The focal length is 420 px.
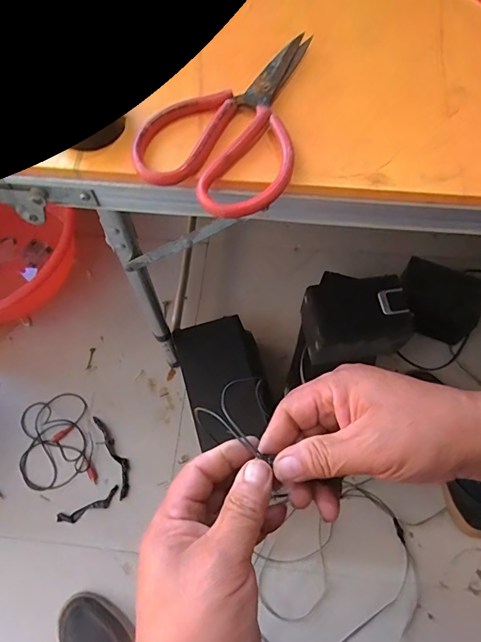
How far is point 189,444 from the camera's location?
0.754 m

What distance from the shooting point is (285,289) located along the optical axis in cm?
86.6

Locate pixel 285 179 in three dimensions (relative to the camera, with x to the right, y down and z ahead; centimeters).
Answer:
(3.1, -9.7, 28.9)

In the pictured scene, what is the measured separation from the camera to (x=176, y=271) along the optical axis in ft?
2.798

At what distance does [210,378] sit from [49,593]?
417mm

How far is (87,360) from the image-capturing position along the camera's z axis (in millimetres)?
818

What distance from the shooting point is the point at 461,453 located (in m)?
0.229

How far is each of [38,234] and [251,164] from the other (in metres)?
0.760

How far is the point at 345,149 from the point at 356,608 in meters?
0.688

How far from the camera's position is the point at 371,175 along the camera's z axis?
0.999ft

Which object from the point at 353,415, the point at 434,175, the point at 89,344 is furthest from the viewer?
the point at 89,344

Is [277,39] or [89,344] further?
[89,344]

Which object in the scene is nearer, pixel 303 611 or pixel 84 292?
pixel 303 611

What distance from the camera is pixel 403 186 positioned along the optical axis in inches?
11.72

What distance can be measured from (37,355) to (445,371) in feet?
2.561

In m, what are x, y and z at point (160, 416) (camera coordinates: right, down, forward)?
(-0.146, 0.176, 0.776)

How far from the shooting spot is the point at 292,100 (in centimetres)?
33.4

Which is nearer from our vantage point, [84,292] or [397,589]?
[397,589]

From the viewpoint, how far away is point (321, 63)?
14.04 inches

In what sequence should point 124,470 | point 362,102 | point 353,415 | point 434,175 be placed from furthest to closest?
point 124,470, point 362,102, point 434,175, point 353,415

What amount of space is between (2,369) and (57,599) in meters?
0.411

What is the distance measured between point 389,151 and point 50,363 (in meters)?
0.721

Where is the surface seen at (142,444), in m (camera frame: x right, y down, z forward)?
(-0.175, 0.221, 0.757)
